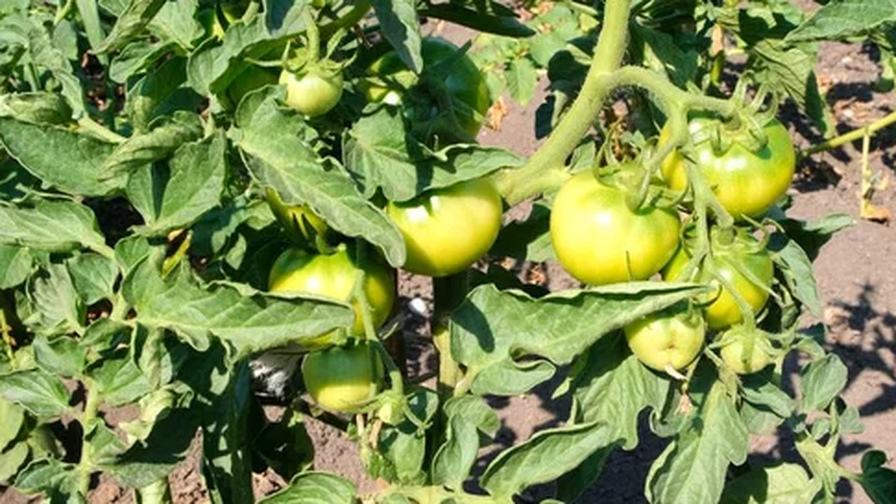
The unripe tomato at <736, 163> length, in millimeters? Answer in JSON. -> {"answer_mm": 63}
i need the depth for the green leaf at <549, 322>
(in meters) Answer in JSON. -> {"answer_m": 0.748}
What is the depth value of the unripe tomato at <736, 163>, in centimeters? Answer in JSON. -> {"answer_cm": 77.0}
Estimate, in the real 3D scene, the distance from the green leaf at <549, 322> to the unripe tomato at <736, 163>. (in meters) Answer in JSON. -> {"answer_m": 0.117}
